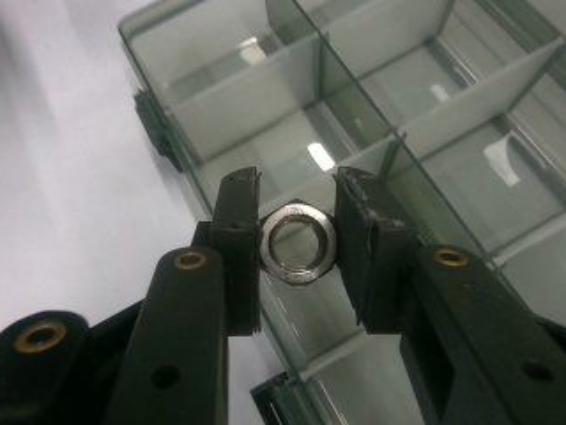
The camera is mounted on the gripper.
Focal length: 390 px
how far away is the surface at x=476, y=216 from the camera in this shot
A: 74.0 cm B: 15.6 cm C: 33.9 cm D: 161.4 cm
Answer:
B
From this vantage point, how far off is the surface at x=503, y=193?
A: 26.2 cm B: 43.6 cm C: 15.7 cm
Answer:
C
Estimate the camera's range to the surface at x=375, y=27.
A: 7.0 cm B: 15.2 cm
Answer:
B
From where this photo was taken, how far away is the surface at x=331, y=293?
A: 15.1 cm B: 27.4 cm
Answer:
A
